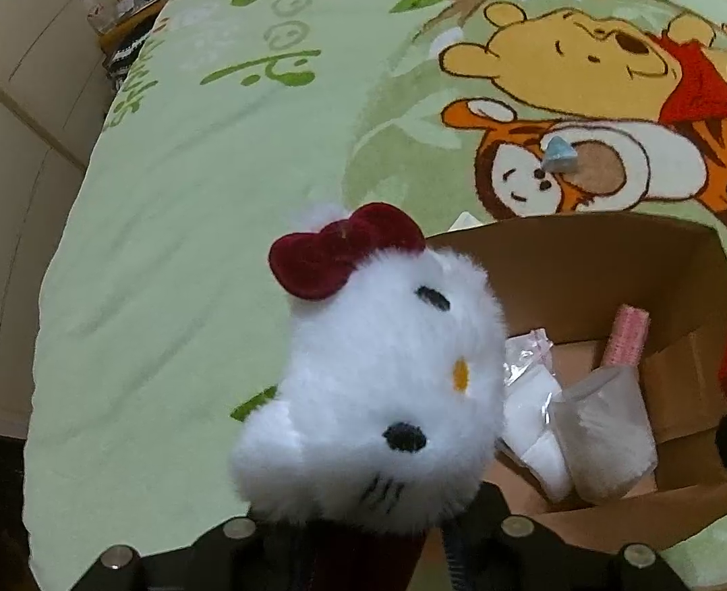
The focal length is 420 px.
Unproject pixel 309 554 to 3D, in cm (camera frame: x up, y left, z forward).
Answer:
(-5.4, 1.2, 7.5)

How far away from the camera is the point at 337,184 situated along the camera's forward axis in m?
0.414

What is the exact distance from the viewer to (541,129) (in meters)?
0.398

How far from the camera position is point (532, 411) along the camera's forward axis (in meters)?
0.254

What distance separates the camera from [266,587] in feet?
0.203

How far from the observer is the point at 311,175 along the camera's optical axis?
16.76 inches

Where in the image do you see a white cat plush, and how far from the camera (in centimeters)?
(390, 384), 7.3 centimeters

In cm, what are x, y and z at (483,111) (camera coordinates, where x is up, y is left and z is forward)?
(21.0, -13.1, 42.2)

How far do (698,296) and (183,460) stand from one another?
1.411 feet

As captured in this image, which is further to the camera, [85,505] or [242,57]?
[242,57]

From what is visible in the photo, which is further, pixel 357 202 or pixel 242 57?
pixel 242 57

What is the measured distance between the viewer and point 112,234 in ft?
1.512

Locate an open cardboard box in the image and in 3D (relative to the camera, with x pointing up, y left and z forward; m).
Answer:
(593, 269), at (0.020, -0.146, 0.237)

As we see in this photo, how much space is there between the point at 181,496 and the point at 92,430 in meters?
0.143

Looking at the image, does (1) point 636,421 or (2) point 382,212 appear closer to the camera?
(2) point 382,212

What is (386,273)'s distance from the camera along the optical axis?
0.267 ft

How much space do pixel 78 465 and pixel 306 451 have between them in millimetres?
453

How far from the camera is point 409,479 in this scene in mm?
73

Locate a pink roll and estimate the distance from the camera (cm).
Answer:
(626, 333), 24.7 cm

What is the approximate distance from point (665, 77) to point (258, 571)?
642mm
